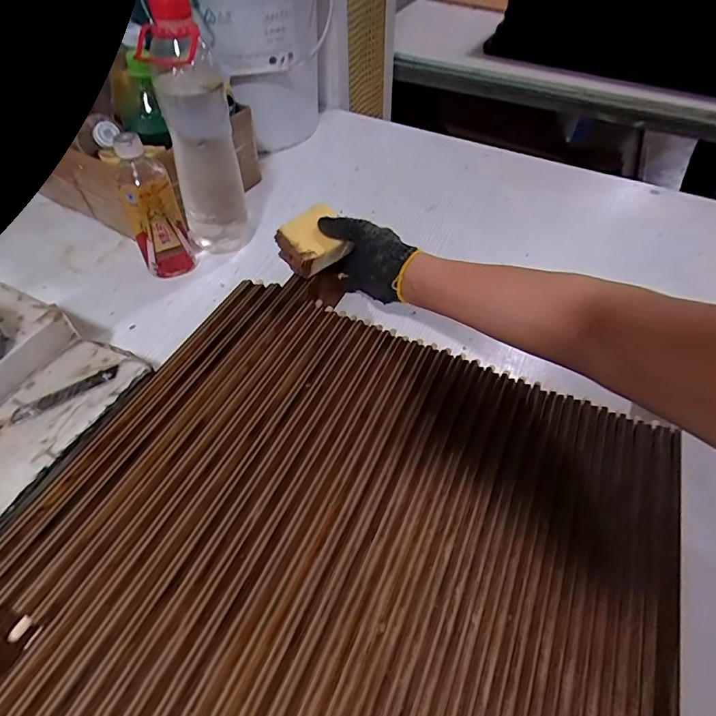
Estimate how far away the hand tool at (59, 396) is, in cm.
43.8
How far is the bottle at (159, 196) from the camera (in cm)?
58.2
